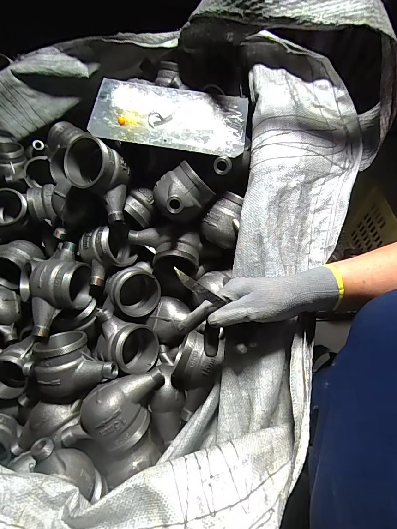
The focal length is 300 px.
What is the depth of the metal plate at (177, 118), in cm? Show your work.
Endpoints: (93, 107), (246, 131)
True size ≈ 24.1 cm
Apparent size = √((246 - 93)² + (131 - 107)²) = 155 px
Distance from the camera = focal length · true size / apparent size = 300 · 24.1 / 155 = 46.6 cm
